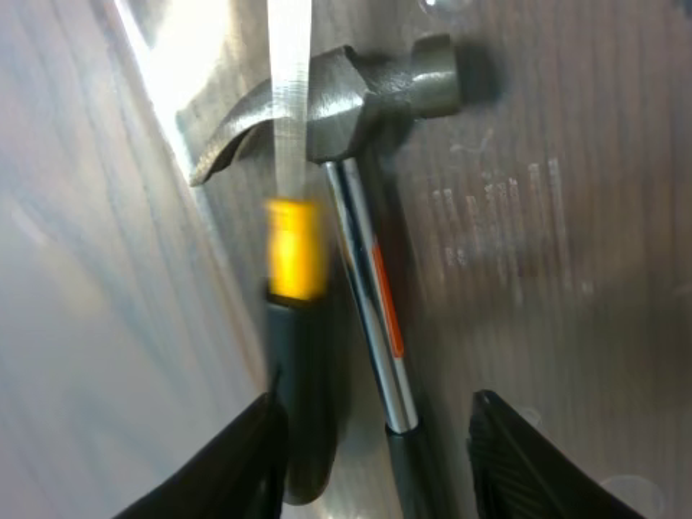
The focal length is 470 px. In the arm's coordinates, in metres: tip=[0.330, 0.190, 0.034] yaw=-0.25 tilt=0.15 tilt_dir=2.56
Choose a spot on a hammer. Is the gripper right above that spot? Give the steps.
Hammer: at (369, 91)
Going straight down, the gripper lands at: (396, 333)
Offset right in the picture ≈ -0.006 m
Offset up in the picture ≈ 0.064 m
Picture right, in the arm's axes = (cos(yaw), sin(yaw)) = (cos(-0.25), sin(-0.25)) = (0.969, -0.247)
Picture up, in the arm's axes = (-sin(yaw), cos(yaw)) = (0.247, 0.969)
Move = offset right · picture right + offset up · picture up = -0.006 · (0.969, -0.247) + 0.064 · (0.247, 0.969) = (0.010, 0.063) m
Target = tip + move = (0.330, 0.190) + (0.010, 0.063) = (0.340, 0.253) m
Distance to move = √(0.010² + 0.063²) = 0.064 m
Lined up (within 0.02 m)? 0.064 ≥ 0.02, so no
